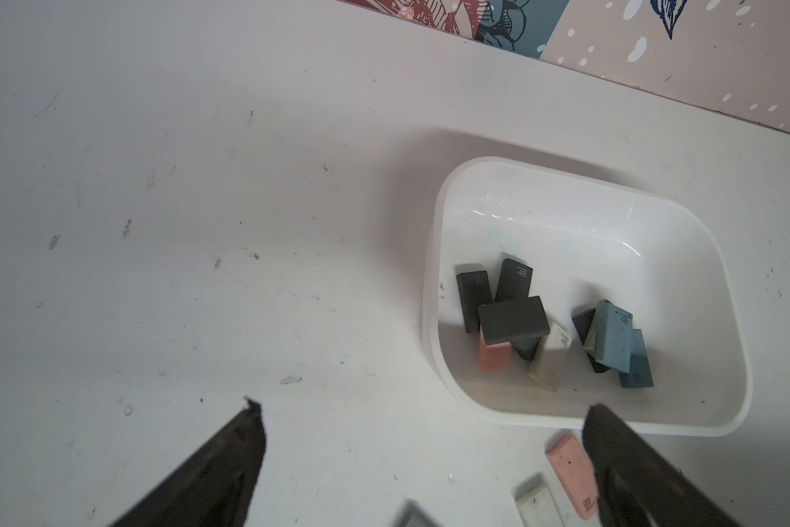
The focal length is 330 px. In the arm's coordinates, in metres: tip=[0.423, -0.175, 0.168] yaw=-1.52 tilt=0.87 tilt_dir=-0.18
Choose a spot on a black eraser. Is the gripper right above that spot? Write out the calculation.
Black eraser: pixel (512, 320)
Going straight down, the gripper lands at: (361, 390)
Offset right in the picture ≈ 0.097 m
Offset up in the picture ≈ 0.042 m
Picture right, in the arm's axes = (cos(yaw), sin(yaw)) = (cos(-1.52), sin(-1.52)) = (0.051, -0.999)
Picture up, in the arm's axes = (-sin(yaw), cos(yaw)) = (0.999, 0.051)
Move = offset right × picture right + offset up × picture up = 0.097 × (0.051, -0.999) + 0.042 × (0.999, 0.051) = (0.047, -0.095) m
Target = tip + move = (0.423, -0.175) + (0.047, -0.095) = (0.470, -0.270) m
Distance to move = √(0.047² + (-0.095)²) = 0.106 m
Lined up (within 0.02 m)? 0.106 ≥ 0.02, so no
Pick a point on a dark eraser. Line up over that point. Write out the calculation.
Dark eraser: pixel (473, 280)
Going straight down, the gripper lands at: (361, 390)
Offset right in the picture ≈ 0.083 m
Offset up in the picture ≈ 0.074 m
Picture right, in the arm's axes = (cos(yaw), sin(yaw)) = (cos(-1.52), sin(-1.52)) = (0.051, -0.999)
Picture up, in the arm's axes = (-sin(yaw), cos(yaw)) = (0.999, 0.051)
Move = offset right × picture right + offset up × picture up = 0.083 × (0.051, -0.999) + 0.074 × (0.999, 0.051) = (0.078, -0.079) m
Target = tip + move = (0.423, -0.175) + (0.078, -0.079) = (0.501, -0.254) m
Distance to move = √(0.078² + (-0.079)²) = 0.111 m
Lined up already (within 0.02 m)? 0.111 ≥ 0.02, so no
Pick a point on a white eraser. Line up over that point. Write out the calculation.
White eraser: pixel (549, 361)
Going straight down, the gripper lands at: (361, 390)
Offset right in the picture ≈ 0.141 m
Offset up in the picture ≈ 0.018 m
Picture right, in the arm's axes = (cos(yaw), sin(yaw)) = (cos(-1.52), sin(-1.52)) = (0.051, -0.999)
Picture up, in the arm's axes = (-sin(yaw), cos(yaw)) = (0.999, 0.051)
Move = offset right × picture right + offset up × picture up = 0.141 × (0.051, -0.999) + 0.018 × (0.999, 0.051) = (0.025, -0.140) m
Target = tip + move = (0.423, -0.175) + (0.025, -0.140) = (0.448, -0.315) m
Distance to move = √(0.025² + (-0.140)²) = 0.142 m
Lined up already (within 0.02 m)? 0.142 ≥ 0.02, so no
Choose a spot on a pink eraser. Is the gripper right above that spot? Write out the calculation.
Pink eraser: pixel (568, 458)
Going straight down, the gripper lands at: (361, 390)
Offset right in the picture ≈ 0.153 m
Offset up in the picture ≈ -0.045 m
Picture right, in the arm's axes = (cos(yaw), sin(yaw)) = (cos(-1.52), sin(-1.52)) = (0.051, -0.999)
Picture up, in the arm's axes = (-sin(yaw), cos(yaw)) = (0.999, 0.051)
Move = offset right × picture right + offset up × picture up = 0.153 × (0.051, -0.999) + (-0.045) × (0.999, 0.051) = (-0.037, -0.155) m
Target = tip + move = (0.423, -0.175) + (-0.037, -0.155) = (0.386, -0.330) m
Distance to move = √((-0.037)² + (-0.155)²) = 0.159 m
Lined up (within 0.02 m)? 0.159 ≥ 0.02, so no
